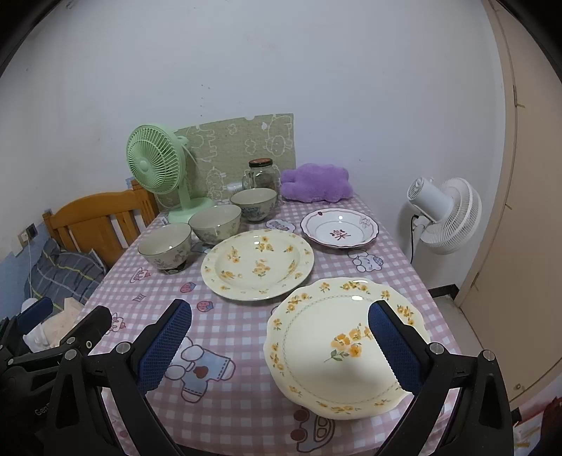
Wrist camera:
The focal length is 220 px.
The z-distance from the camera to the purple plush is 0.641 metres.
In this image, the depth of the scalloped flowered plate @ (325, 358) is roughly 0.247 metres.
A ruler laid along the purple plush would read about 0.214 metres.
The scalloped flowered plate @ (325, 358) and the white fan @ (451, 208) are 0.642 metres apart.
